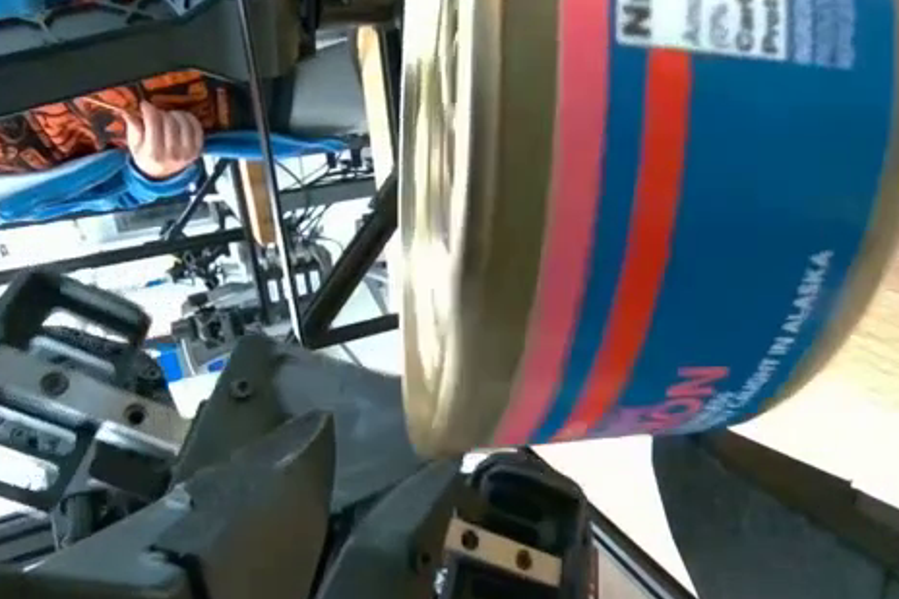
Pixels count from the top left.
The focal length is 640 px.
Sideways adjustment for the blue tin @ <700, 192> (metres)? For the fingers to line up with the blue tin @ <700, 192>, the hand should shift 0.016 m right.
